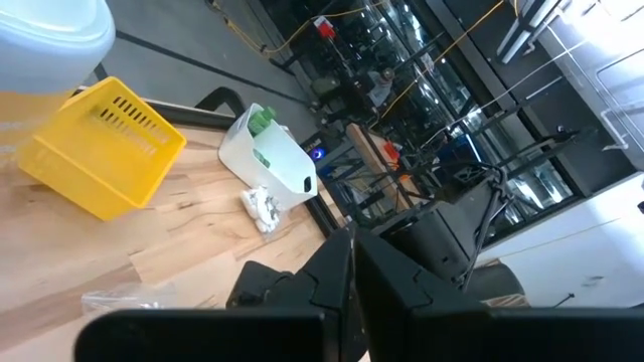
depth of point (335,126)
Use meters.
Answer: About 4.301 m from the camera.
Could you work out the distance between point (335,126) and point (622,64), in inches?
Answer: Best guess: 115.6 in.
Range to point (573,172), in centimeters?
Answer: 351.9 cm from the camera.
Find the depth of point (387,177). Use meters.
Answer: It's about 1.884 m away.
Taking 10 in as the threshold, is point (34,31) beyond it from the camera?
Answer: No
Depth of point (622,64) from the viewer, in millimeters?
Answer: Looks like 2978 mm.
